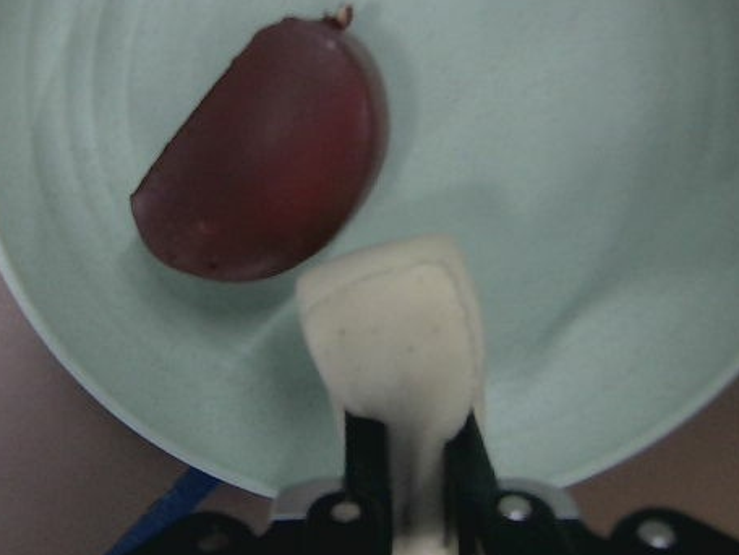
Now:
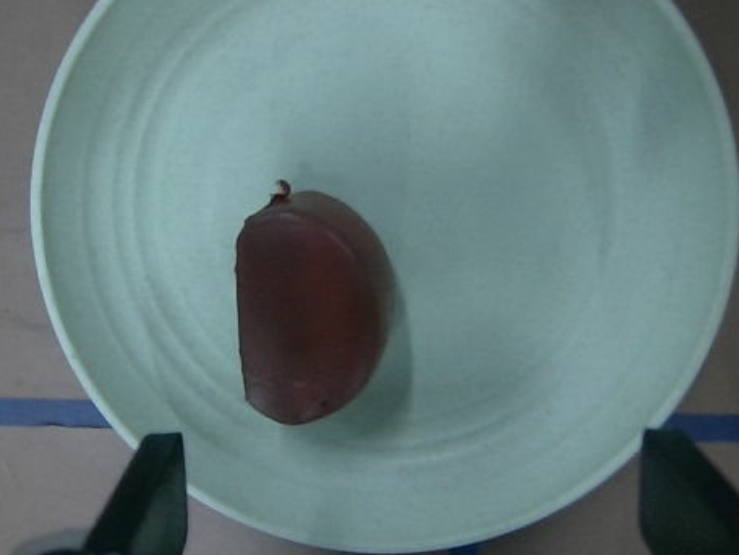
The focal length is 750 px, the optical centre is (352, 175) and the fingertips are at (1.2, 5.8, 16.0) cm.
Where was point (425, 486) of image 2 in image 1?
[226, 399]
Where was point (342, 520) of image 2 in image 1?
[124, 375]
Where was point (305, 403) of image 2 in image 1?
[193, 250]
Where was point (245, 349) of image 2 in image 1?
[173, 149]
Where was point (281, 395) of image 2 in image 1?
[173, 221]
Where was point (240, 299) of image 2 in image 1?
[213, 94]
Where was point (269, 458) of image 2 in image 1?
[94, 262]
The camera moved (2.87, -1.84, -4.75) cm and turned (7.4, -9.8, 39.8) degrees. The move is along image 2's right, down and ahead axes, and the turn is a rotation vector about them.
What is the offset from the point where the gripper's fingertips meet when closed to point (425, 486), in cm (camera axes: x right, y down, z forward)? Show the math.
Same point in image 1: (226, 399)
Lens distortion: small
Without the rotation = (226, 399) rotated by (-7.4, 9.8, -39.8) degrees = (558, 490)
Shift in x = 558 - 425 = 133 px
Pixels from centre = 558 - 352 = 206 px
Depth = (focal length * move right - pixels from centre * move ahead) / shift = (750 * 2.87 - 206 * (-4.75)) / 133 = (2152.5 - (-978.5)) / 133 = 3131 / 133 = 23.5 cm
Right of the camera = (x - centre x) * depth / focal length = (425 - 352) * 23.5 / 750 = 2.3 cm
Down from the camera = (y - centre y) * depth / focal length = (486 - 175) * 23.5 / 750 = 9.7 cm
From the fingertips = (right, down, depth) - fingertips = (2.3, 9.7, 23.5) - (1.2, 5.8, 16.0) = (1.1, 3.9, 7.5) cm
Between the fingers? no
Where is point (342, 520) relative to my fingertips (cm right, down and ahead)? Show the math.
Same point in image 1: (124, 375)
Lens distortion: small
Without the rotation = (124, 375) rotated by (-7.4, 9.8, -39.8) degrees = (458, 533)
Shift in x = 458 - 342 = 116 px
Pixels from centre = 458 - 352 = 106 px
Depth = (focal length * move right - pixels from centre * move ahead) / shift = (750 * 2.87 - 106 * (-4.75)) / 116 = (2152.5 - (-503.5)) / 116 = 2656 / 116 = 22.9 cm
Right of the camera = (x - centre x) * depth / focal length = (342 - 352) * 22.9 / 750 = -0.3 cm
Down from the camera = (y - centre y) * depth / focal length = (520 - 175) * 22.9 / 750 = 10.5 cm
From the fingertips = (right, down, depth) - fingertips = (-0.3, 10.5, 22.9) - (1.2, 5.8, 16.0) = (-1.5, 4.7, 6.9) cm
Between the fingers? no
